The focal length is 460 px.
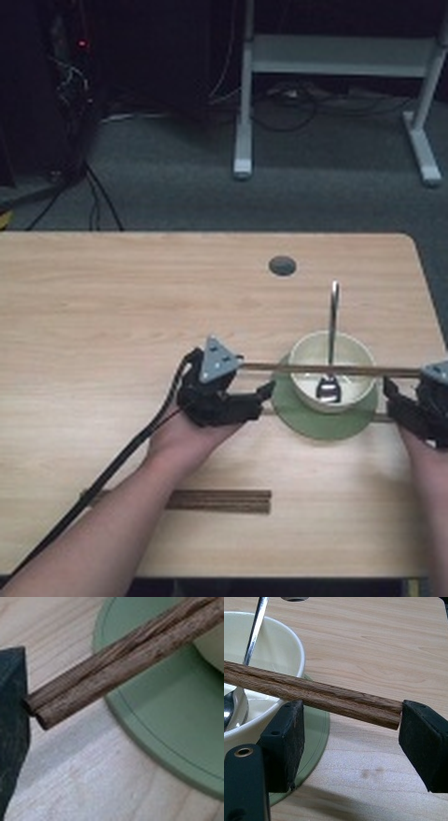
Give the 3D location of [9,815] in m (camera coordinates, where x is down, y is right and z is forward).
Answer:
(0.035, -0.034, 0.158)

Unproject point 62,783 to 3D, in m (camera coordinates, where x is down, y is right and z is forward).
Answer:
(0.026, -0.018, 0.166)

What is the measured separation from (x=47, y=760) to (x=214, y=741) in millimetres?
63

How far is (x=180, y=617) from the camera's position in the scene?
0.386ft

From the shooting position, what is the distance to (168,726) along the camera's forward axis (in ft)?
0.583

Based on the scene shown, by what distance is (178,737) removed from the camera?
17.5cm

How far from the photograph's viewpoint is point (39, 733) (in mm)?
178

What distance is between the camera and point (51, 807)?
0.529ft

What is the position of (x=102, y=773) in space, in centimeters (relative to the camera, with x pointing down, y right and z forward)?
(2.3, -0.4, 17.0)

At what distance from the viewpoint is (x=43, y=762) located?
17.1cm

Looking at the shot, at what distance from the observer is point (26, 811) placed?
160mm

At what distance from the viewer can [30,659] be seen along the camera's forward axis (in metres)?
0.201

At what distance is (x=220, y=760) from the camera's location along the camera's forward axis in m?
0.170
